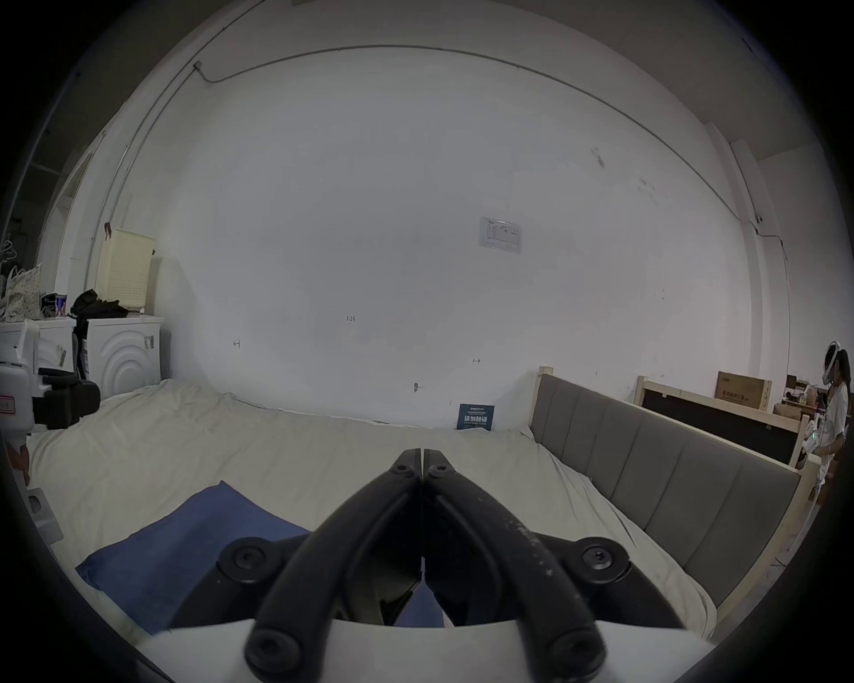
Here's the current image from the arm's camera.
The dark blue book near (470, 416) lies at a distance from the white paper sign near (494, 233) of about 92.3cm.
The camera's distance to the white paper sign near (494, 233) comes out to 116.8cm.
